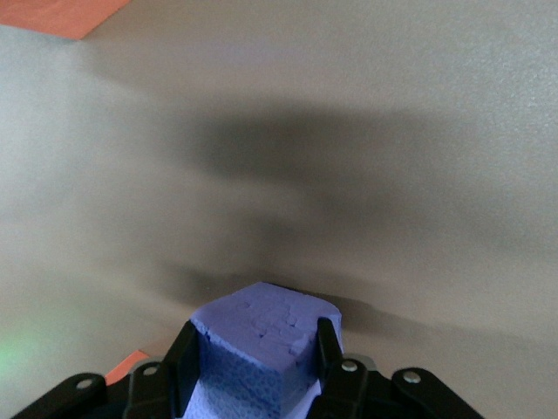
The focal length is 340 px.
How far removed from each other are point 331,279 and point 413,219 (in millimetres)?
52

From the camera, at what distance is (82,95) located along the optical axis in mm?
215

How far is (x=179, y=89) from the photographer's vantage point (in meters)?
0.18

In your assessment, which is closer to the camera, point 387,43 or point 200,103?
point 387,43

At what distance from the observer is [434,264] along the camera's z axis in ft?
0.50

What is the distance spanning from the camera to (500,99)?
0.13 metres

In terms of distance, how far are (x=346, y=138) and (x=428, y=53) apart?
0.05 meters

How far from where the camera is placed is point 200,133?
0.19 metres

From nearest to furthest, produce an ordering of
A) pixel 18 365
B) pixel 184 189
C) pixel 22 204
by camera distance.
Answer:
pixel 184 189, pixel 22 204, pixel 18 365

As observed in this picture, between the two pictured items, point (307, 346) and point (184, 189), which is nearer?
point (307, 346)

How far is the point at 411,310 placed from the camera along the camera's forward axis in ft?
0.54

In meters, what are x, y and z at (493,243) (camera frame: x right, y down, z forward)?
(0.090, 0.014, 0.142)

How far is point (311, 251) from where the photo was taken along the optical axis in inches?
6.97

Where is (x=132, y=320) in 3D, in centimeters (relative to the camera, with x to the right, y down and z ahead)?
(-11.1, 8.2, 25.2)

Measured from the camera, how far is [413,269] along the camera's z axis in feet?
0.52

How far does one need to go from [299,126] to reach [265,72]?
0.101 feet

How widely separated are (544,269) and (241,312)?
13.2 centimetres

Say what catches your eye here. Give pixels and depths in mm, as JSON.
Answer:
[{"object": "purple block", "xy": [262, 350], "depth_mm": 134}]
